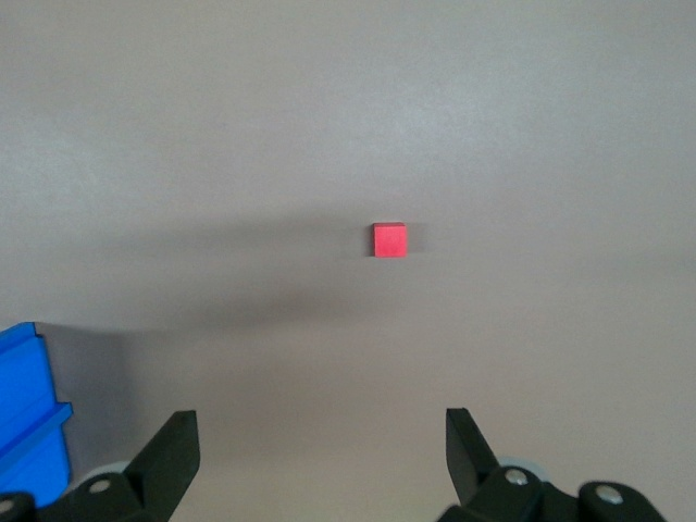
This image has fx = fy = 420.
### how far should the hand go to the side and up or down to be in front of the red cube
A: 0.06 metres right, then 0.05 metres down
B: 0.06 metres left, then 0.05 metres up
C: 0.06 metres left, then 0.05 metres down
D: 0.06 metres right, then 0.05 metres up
D

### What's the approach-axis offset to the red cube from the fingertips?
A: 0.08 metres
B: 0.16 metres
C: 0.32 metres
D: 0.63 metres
C

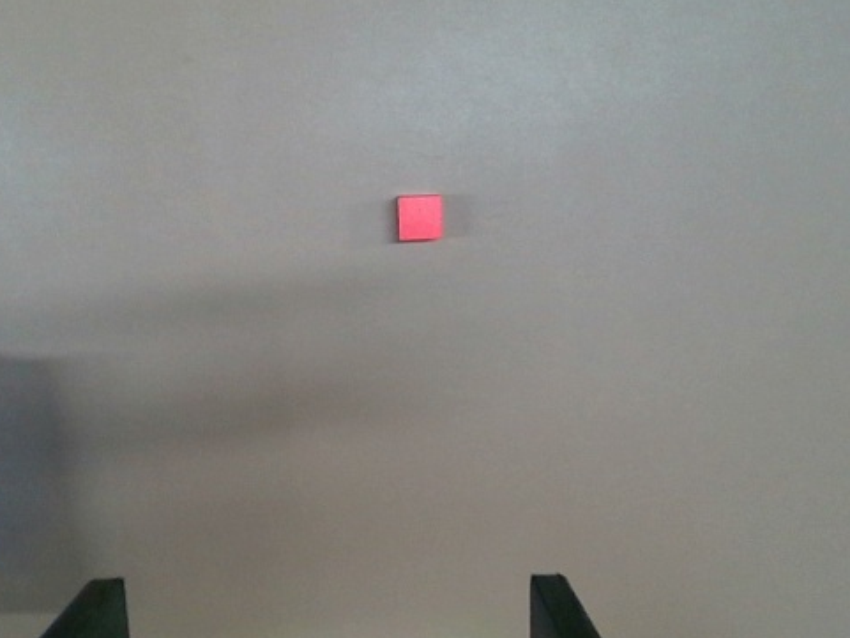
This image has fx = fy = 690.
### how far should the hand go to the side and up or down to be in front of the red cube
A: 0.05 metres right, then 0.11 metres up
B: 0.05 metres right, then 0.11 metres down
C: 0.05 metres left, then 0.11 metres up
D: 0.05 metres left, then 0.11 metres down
A

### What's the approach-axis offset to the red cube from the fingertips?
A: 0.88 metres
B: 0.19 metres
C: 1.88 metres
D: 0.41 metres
D

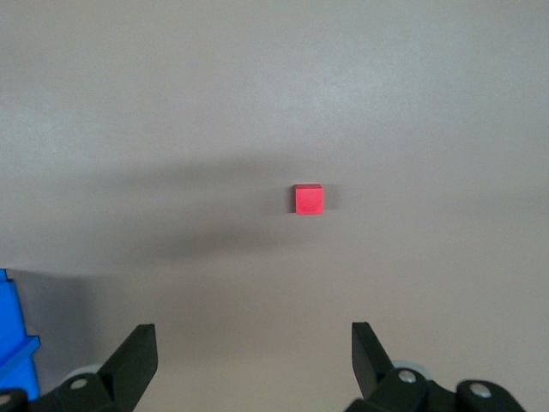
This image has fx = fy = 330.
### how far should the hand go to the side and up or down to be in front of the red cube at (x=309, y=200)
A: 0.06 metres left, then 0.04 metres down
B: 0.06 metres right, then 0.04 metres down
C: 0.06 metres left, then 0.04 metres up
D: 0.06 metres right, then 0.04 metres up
D

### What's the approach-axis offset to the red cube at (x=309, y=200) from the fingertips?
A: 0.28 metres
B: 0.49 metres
A

